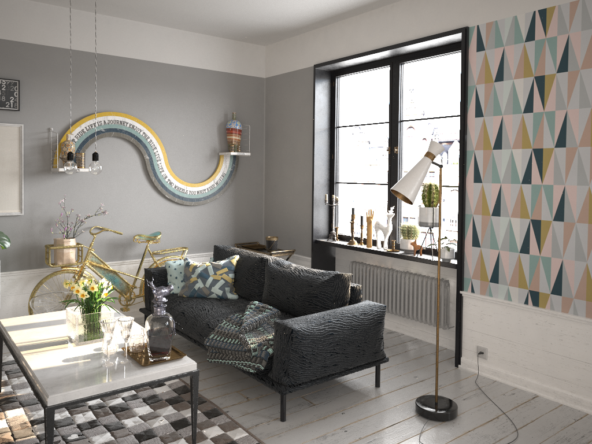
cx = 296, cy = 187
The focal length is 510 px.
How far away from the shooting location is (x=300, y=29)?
5373 millimetres

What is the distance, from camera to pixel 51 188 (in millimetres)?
4706

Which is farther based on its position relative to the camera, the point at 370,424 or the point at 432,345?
the point at 432,345

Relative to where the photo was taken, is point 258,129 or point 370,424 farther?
point 258,129

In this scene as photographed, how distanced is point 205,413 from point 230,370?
0.73 meters

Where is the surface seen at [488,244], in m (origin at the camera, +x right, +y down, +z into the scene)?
(1.43, 0.43, 3.79)

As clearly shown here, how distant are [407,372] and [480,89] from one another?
2199mm

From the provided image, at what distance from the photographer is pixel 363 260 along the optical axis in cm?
522

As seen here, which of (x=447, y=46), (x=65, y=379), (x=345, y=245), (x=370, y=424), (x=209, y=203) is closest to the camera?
(x=65, y=379)

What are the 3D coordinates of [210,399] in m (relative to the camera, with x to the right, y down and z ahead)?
(-0.56, 1.40, 3.35)

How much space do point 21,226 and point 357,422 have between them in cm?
336

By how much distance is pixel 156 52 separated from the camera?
17.3ft

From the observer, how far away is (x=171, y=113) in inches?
213

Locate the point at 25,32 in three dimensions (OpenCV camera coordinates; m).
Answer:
(-2.40, -1.37, 4.54)

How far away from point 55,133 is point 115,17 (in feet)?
4.22

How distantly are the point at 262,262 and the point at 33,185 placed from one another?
2205 mm

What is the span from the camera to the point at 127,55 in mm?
5095

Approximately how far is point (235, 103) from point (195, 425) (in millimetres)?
3894

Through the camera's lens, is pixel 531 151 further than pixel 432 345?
No

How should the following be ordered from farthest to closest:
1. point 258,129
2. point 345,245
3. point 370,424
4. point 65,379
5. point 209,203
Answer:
point 258,129 > point 209,203 > point 345,245 > point 370,424 > point 65,379

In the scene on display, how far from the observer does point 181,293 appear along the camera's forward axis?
175 inches

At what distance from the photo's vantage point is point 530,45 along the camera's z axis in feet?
11.6

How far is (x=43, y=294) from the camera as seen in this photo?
4377mm
